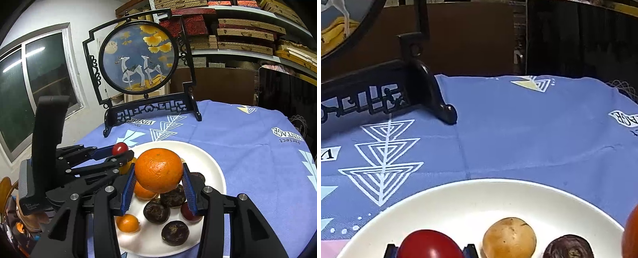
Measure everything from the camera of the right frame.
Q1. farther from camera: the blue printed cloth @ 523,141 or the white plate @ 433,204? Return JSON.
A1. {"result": "blue printed cloth"}

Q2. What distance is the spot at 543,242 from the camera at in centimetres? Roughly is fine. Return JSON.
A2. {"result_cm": 22}

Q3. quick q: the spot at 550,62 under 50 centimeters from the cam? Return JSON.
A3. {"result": false}

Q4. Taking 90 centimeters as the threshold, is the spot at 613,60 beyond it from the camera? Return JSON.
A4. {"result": true}

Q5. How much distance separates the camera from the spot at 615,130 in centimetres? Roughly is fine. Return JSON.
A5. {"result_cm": 42}

